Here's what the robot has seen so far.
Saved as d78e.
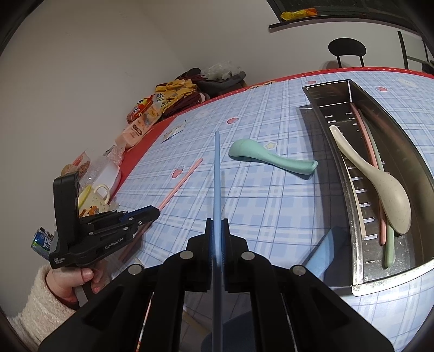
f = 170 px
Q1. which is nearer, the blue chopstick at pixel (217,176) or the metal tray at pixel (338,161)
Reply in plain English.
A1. Going with the metal tray.

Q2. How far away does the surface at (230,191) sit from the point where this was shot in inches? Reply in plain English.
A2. 8.2 in, roughly.

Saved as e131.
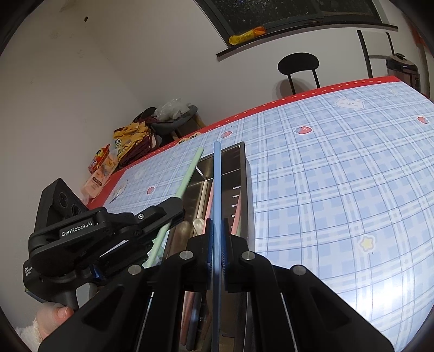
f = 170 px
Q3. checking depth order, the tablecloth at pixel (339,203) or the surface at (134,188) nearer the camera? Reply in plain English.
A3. the tablecloth at pixel (339,203)

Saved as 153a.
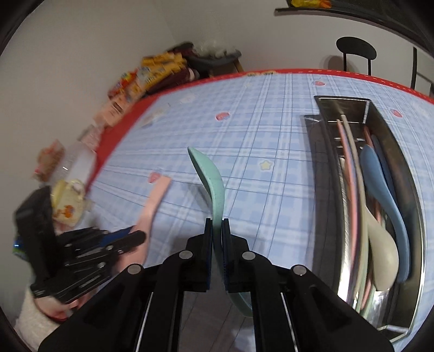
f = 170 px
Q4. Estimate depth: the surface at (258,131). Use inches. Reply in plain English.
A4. I'd estimate 9.3 in.

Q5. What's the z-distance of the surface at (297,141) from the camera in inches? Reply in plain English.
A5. Maybe 7.8 in.

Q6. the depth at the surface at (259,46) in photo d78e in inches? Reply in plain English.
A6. I'd say 32.7 in.

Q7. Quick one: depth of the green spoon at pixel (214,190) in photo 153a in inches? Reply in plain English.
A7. The depth is 5.0 in.

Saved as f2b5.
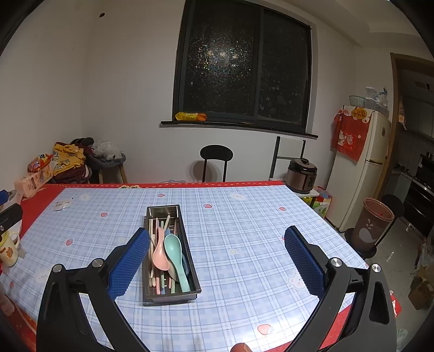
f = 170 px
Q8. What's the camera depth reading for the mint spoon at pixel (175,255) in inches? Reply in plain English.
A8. It's about 12.6 in away.

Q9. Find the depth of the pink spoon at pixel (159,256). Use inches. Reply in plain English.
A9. 12.0 in, roughly.

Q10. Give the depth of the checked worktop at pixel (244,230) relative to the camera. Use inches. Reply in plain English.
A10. I'd say 17.9 in.

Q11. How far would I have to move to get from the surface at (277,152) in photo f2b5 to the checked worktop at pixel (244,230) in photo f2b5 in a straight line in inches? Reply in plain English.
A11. It's about 50.5 in.

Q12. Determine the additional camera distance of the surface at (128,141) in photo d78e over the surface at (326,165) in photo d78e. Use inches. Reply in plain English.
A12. Around 20.4 in, I think.

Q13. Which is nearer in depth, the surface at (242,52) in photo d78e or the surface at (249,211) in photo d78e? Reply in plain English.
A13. Going with the surface at (249,211) in photo d78e.

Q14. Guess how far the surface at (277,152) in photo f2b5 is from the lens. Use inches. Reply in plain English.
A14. About 60.9 in from the camera.

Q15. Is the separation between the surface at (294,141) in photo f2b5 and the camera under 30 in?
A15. no

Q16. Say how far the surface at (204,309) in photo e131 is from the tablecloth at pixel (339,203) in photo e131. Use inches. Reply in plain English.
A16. That's roughly 7.1 in.

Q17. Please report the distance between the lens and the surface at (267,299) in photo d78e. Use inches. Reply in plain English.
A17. 1.9 in.

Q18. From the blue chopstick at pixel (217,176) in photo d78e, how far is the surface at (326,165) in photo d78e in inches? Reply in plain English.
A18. It's about 4.9 in.

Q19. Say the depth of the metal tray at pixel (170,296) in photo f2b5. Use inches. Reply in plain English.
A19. Depth: 8.7 in.

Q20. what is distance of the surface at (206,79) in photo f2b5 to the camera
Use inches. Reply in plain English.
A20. Somewhere near 49.7 in.

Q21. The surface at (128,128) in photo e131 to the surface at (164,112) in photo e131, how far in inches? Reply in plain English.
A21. It comes to 10.2 in.

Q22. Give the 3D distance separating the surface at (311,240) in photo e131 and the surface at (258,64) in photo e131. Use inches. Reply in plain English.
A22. ~43.2 in

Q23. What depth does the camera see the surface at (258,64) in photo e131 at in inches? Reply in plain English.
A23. The depth is 33.8 in.

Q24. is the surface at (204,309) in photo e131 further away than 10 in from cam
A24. no

